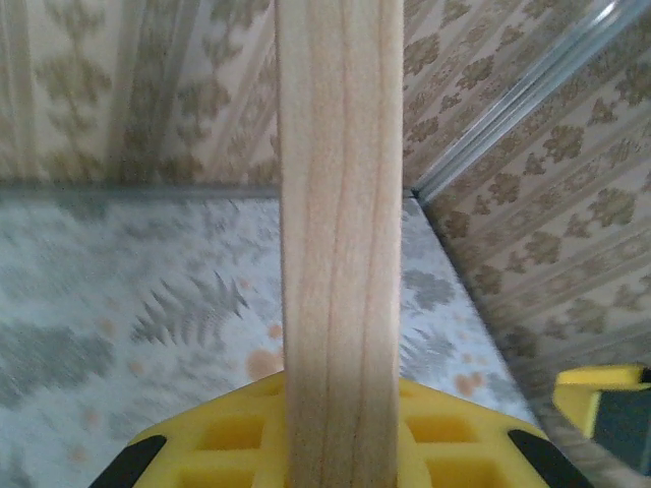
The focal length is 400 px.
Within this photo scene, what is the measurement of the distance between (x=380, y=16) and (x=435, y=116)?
0.730 m

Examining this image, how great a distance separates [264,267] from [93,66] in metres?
0.333

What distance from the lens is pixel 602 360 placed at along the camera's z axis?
0.680 m

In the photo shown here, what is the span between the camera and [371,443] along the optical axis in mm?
56

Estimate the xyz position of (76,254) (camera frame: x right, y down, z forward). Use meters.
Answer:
(-0.310, 0.012, 0.482)

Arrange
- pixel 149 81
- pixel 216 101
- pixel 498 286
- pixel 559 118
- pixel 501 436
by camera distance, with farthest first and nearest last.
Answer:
pixel 498 286 → pixel 559 118 → pixel 216 101 → pixel 149 81 → pixel 501 436

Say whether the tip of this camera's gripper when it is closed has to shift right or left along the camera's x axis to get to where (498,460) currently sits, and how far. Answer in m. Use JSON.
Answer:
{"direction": "right", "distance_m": 0.023}

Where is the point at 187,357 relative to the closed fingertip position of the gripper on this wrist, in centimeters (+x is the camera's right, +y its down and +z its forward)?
(-17.5, 10.4, 39.0)

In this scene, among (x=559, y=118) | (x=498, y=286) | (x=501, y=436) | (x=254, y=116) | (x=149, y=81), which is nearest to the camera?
(x=501, y=436)

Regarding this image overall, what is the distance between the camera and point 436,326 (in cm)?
72.6

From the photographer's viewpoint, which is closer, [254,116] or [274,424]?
[274,424]

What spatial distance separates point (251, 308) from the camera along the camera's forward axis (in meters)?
0.561

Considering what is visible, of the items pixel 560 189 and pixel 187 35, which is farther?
pixel 560 189

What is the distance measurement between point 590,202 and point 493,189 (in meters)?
0.186

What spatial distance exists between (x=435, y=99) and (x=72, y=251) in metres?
0.596

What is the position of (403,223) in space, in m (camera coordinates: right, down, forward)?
(0.157, -0.046, 0.839)

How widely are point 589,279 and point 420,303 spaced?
0.965 ft

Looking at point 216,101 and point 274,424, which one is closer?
point 274,424

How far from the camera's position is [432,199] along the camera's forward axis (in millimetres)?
947

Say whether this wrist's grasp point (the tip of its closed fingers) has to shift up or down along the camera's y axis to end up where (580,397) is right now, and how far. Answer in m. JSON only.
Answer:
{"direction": "down", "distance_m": 0.082}

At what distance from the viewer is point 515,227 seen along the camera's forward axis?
0.791 meters

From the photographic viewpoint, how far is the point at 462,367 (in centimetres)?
70.2

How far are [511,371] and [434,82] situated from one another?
556 mm

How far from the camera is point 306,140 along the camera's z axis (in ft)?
0.175

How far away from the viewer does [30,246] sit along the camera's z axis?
462 mm

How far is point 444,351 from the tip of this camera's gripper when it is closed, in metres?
0.659

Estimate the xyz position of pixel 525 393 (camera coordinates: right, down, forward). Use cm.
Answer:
(38.0, 28.9, 76.0)
